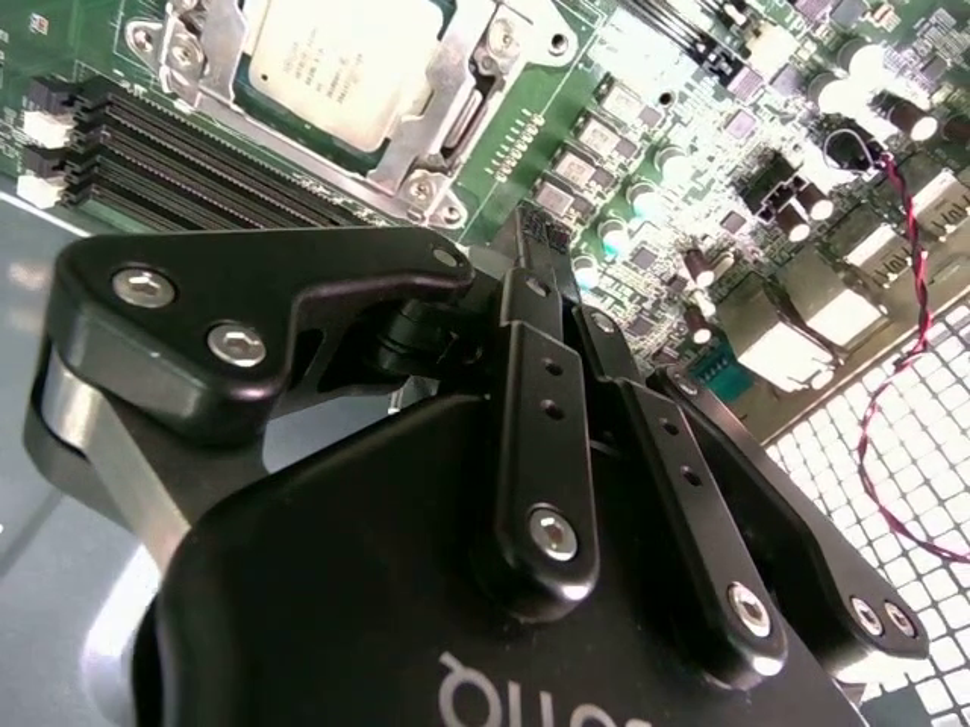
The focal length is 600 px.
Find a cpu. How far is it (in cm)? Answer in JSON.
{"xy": [346, 62], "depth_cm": 15.5}
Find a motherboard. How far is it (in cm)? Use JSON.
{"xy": [667, 91], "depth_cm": 16.2}
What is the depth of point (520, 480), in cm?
7.4
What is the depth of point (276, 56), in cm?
15.5
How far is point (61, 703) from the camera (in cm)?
11.4
